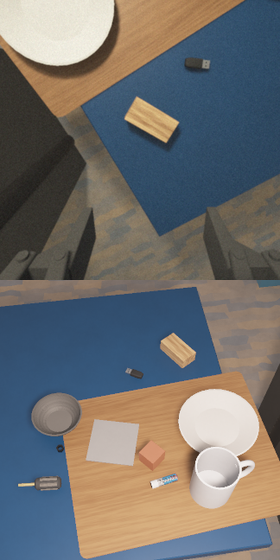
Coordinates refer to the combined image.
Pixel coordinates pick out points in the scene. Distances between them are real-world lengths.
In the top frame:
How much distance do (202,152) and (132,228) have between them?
1.128 m

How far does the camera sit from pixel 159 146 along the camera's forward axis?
350 millimetres

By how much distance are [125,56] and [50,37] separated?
4.08 inches

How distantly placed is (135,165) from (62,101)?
151 millimetres

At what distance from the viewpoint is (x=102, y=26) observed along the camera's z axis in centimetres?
28.3

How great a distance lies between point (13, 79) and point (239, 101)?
0.910 meters

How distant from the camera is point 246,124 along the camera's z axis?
0.349 m

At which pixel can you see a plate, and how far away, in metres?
(50, 4), 0.285 metres

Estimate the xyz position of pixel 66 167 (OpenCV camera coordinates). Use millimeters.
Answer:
(-322, 121, 959)

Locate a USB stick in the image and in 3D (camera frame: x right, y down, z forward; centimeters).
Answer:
[196,63], at (8.5, -11.4, 31.0)

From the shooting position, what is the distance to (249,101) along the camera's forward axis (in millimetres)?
339

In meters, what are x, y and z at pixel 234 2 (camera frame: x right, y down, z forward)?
(0.139, -0.201, 0.299)

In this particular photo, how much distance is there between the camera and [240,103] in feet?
1.114

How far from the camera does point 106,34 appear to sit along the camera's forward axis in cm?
28.1

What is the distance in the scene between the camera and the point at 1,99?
759mm

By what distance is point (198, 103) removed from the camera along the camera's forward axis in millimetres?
336

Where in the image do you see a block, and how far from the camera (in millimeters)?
[151, 119], 311 millimeters
